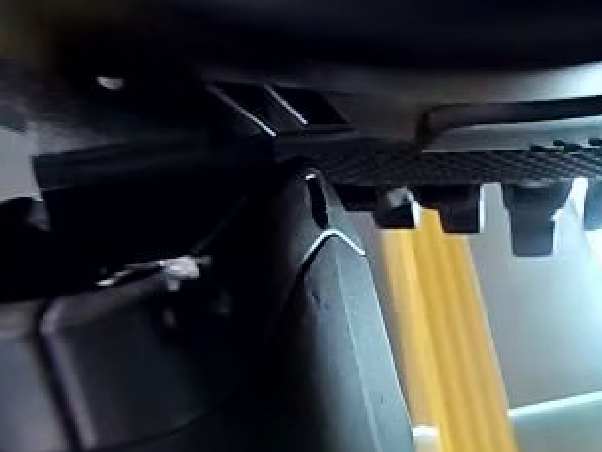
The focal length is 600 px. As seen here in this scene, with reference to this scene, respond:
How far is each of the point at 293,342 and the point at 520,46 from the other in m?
0.033

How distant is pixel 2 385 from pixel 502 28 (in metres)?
0.048

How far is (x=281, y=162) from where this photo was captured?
0.217 ft

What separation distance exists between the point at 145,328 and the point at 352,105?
1.11 inches

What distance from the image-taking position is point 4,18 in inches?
2.41

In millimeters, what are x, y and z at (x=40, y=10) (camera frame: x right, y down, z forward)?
(-21, -18, 58)

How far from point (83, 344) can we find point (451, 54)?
0.037 metres

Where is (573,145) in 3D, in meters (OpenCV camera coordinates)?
(0.031, -0.010, 0.065)

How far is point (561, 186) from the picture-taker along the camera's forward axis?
9.1 centimetres

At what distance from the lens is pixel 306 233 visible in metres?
0.062

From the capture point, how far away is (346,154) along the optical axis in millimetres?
72

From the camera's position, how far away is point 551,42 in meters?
0.049

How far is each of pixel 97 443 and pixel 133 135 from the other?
1.13 inches

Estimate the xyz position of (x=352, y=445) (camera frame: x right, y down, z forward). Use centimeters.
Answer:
(0.5, 2.3, 6.1)

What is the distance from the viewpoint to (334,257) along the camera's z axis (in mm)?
66

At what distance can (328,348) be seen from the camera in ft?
0.198

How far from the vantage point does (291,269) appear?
5.9 cm
